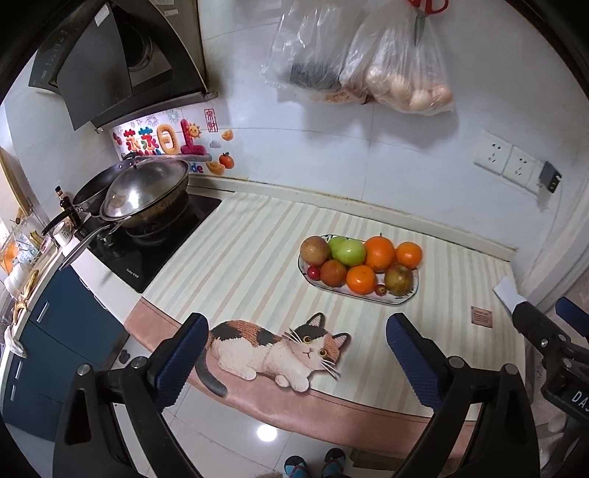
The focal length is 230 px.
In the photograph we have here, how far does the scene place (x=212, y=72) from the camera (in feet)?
1.464

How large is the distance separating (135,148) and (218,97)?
1.982 ft

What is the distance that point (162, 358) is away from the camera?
0.071 metres

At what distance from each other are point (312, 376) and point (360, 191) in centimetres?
47.1

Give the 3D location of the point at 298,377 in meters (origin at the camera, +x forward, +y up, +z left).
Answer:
(0.351, -0.224, -0.005)

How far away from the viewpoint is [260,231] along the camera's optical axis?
603 millimetres

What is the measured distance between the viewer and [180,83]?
406mm

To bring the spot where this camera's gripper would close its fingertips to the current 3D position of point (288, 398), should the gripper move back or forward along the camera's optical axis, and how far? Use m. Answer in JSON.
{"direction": "forward", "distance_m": 0.194}

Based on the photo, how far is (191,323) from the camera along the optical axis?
9.6 cm

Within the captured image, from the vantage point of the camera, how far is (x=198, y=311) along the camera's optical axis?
44.7 centimetres

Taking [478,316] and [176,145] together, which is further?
[176,145]

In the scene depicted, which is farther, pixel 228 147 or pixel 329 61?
pixel 228 147

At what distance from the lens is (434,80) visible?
256 mm

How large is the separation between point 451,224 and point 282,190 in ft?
1.676

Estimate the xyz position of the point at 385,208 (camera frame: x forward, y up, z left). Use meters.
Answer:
(0.587, 0.115, -0.250)

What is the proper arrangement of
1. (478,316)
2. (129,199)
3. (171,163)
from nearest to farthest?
(478,316), (129,199), (171,163)

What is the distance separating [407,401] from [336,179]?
0.552 meters

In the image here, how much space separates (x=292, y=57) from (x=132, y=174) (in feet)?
1.692

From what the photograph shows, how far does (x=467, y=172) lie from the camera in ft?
1.328

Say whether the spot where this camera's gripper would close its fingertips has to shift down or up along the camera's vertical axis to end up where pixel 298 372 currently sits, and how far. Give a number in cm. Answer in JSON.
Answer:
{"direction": "down", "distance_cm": 18.3}

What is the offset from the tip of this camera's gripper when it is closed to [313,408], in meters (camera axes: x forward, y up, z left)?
(0.180, -0.233, -0.031)

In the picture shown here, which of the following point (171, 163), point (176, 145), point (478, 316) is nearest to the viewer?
point (478, 316)

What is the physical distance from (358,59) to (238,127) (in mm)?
406

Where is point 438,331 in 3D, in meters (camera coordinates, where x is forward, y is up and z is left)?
(0.383, -0.171, -0.299)

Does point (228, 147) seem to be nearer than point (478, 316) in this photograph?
No

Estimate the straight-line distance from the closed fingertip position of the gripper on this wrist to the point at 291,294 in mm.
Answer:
345

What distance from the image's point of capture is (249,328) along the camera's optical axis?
0.419 m
